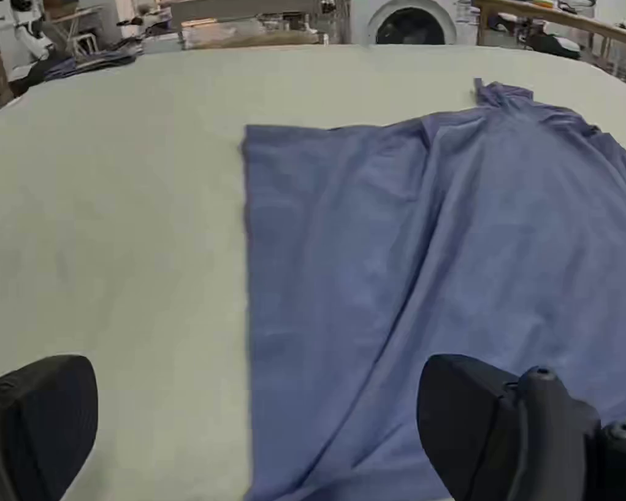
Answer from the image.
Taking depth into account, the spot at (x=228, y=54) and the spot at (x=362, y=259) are 83.4 cm apart.
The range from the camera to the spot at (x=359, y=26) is 134.2 cm.
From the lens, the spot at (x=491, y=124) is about 48.6 cm away.
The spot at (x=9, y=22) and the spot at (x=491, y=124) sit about 397.5 cm from each other.
